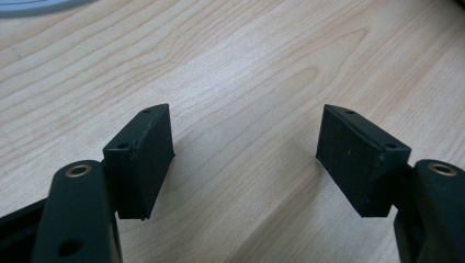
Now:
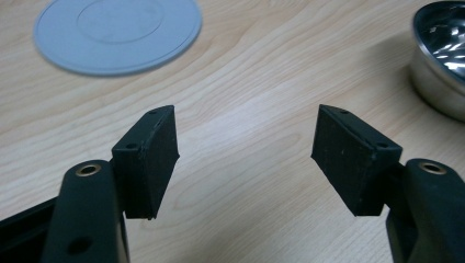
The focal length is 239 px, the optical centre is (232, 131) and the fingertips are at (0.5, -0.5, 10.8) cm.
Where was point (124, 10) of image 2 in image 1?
out of view
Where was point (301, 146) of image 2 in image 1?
[320, 83]
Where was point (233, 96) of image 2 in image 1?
[215, 27]
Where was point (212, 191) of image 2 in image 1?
[204, 161]
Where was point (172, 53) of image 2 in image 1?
out of view
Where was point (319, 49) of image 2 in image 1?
out of view
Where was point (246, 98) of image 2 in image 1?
[234, 27]
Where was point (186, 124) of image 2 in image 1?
[153, 70]
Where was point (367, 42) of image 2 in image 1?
out of view
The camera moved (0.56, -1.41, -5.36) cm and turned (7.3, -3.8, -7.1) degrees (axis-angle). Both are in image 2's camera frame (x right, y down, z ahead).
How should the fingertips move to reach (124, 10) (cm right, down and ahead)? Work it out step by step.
Same point in image 1: out of view, so can't triangulate
Depth ≈ 24.7 cm
Right of the camera ≈ -11.3 cm
Down from the camera ≈ -12.7 cm
Offset = (right, down, depth) - fingertips = (-11.3, -12.7, 24.7) - (0.5, -0.5, 10.8) = (-11.8, -12.2, 13.9) cm
If I closed now, would that point be between the fingertips? no
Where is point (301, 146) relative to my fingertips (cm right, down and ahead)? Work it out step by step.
Same point in image 1: (320, 83)
Lens distortion: small
Corrected for the turn = (320, 83) rotated by (-7.3, 3.8, 7.1) degrees = (341, 125)
Parallax in x = 341 - 301 = 40 px
Pixels from centre = 341 - 232 = 109 px
Depth = (focal length × move right - pixels from centre × move ahead) / parallax = (239 × 0.56 - 109 × (-5.36)) / 40 = (133.84 - (-584.24)) / 40 = 718.08 / 40 = 18.0 cm
Right of the camera = (x - centre x) × depth / focal length = (301 - 232) × 18.0 / 239 = 5.2 cm
Down from the camera = (y - centre y) × depth / focal length = (146 - 131) × 18.0 / 239 = 1.1 cm
Offset = (right, down, depth) - fingertips = (5.2, 1.1, 18.0) - (0.5, -0.5, 10.8) = (4.7, 1.6, 7.2) cm
If I closed now, would that point be between the fingertips? no
